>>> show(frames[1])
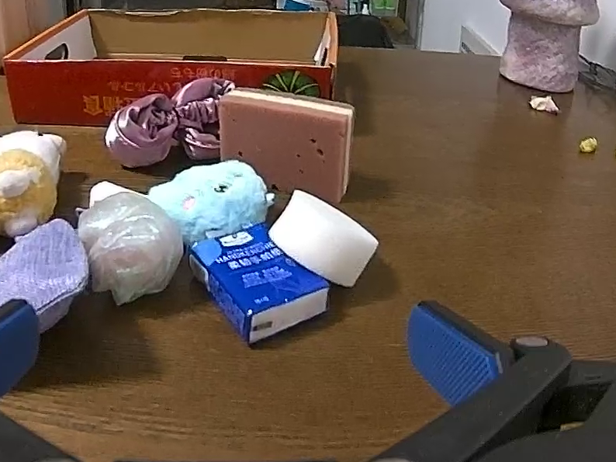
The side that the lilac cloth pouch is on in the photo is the left.
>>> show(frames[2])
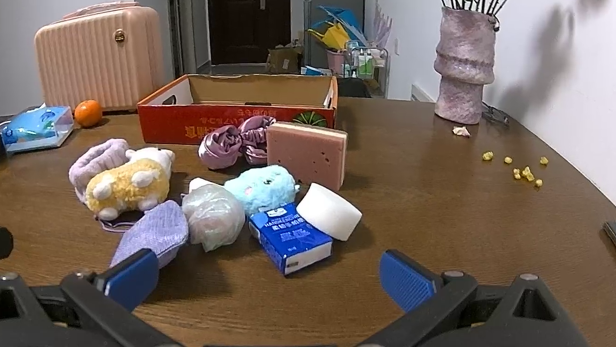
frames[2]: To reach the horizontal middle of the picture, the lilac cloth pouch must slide right.
